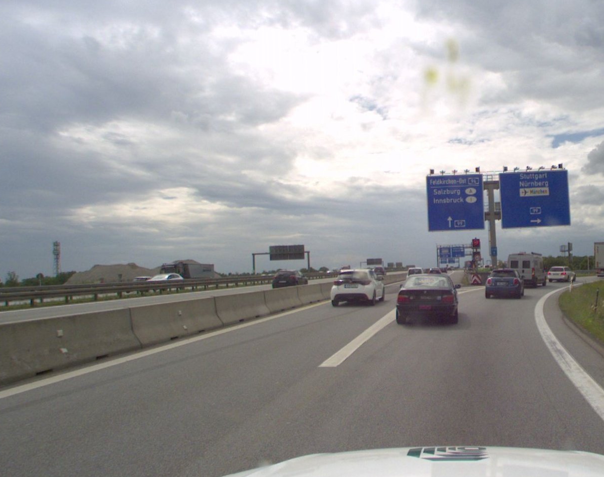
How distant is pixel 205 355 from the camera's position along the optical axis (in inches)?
373

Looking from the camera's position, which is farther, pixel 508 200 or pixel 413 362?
pixel 508 200

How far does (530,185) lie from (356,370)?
4384 centimetres

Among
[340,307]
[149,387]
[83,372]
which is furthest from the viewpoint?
[340,307]

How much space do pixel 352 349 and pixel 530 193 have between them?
138ft

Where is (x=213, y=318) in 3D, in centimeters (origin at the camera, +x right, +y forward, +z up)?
(-215, 1394, -211)

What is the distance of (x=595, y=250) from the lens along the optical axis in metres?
47.1

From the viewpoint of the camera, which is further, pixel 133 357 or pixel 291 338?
pixel 291 338

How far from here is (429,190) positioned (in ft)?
156

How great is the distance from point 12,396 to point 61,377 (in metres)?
1.12

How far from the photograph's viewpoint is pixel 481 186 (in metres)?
45.9

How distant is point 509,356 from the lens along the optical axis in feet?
24.0

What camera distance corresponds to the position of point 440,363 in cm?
718

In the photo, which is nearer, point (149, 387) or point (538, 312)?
point (149, 387)

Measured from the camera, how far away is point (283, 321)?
49.2 ft

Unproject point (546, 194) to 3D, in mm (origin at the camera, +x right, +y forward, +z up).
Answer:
(24154, 44003, 4584)

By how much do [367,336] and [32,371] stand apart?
5.70 m

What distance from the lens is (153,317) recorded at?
1164 centimetres

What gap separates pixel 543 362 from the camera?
679cm

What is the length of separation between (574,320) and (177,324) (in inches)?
396

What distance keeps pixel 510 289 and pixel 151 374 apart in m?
17.3

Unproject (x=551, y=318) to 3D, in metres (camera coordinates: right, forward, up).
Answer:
(7.07, 12.44, -2.25)

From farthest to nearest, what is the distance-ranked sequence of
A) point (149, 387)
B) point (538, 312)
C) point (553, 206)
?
point (553, 206) → point (538, 312) → point (149, 387)
